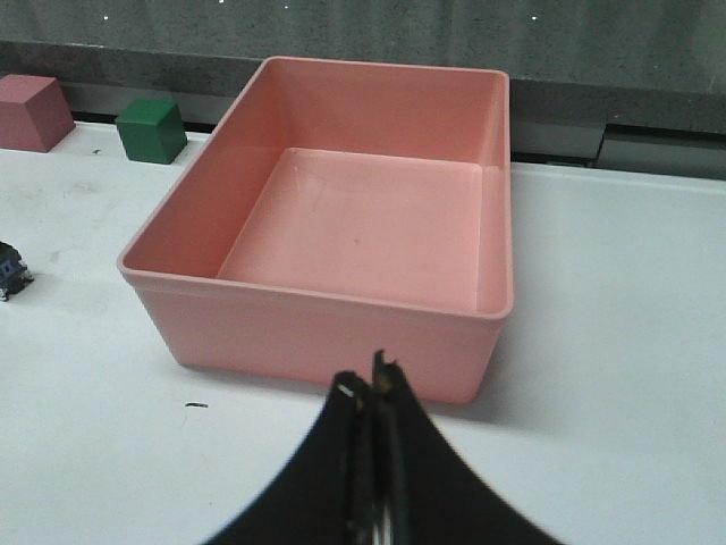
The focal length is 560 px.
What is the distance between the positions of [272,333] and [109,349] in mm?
152

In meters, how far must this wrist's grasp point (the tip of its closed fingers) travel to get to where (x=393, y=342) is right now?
0.228

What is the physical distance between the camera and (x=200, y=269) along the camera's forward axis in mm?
449

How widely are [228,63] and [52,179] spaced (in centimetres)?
22.0

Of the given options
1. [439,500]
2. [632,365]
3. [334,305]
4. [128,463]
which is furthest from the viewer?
[632,365]

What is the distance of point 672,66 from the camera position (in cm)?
55.3

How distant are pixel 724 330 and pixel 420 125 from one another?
324 millimetres

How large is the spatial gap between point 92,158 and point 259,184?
205 mm

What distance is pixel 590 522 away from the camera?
0.330 metres

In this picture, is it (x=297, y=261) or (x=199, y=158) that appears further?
(x=297, y=261)

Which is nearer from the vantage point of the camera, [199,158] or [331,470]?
[331,470]

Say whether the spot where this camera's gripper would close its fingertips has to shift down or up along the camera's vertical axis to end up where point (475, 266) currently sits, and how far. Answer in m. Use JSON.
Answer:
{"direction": "up", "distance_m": 0.026}

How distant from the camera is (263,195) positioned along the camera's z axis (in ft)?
1.830

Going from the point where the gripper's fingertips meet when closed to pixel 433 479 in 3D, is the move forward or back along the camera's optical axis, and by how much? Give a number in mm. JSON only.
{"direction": "back", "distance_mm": 42}

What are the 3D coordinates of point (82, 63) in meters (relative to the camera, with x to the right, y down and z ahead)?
(-0.304, -0.215, 0.619)

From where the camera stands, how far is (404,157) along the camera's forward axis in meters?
0.605

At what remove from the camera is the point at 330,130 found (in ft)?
1.968

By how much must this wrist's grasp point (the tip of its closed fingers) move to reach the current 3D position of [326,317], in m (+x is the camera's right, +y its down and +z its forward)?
(-0.023, 0.003, 0.220)

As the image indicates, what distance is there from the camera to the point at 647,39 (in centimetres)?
59.8

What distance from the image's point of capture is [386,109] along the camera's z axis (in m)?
0.572

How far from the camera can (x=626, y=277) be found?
0.475 meters

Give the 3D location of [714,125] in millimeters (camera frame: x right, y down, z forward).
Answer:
(334, -126, 530)

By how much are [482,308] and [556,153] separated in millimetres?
268

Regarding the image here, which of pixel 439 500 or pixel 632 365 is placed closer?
pixel 439 500

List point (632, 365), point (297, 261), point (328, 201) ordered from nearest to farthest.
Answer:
point (632, 365) < point (297, 261) < point (328, 201)

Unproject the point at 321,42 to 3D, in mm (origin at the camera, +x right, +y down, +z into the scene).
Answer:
(-41, -234, 606)

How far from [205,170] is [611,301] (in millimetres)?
342
